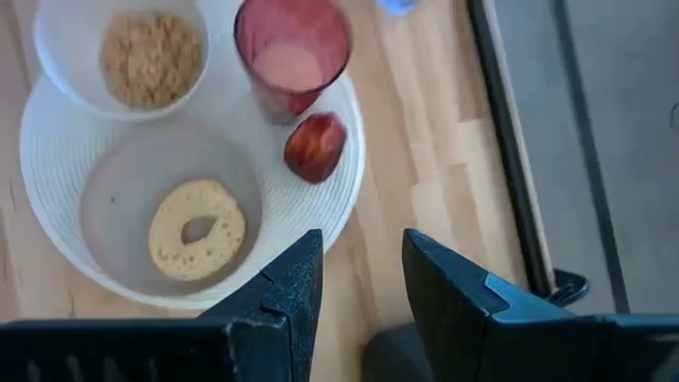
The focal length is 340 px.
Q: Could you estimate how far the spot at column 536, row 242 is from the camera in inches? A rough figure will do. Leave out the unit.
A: 18
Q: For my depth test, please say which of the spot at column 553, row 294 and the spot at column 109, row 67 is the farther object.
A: spot at column 553, row 294
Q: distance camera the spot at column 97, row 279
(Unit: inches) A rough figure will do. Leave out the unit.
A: 14
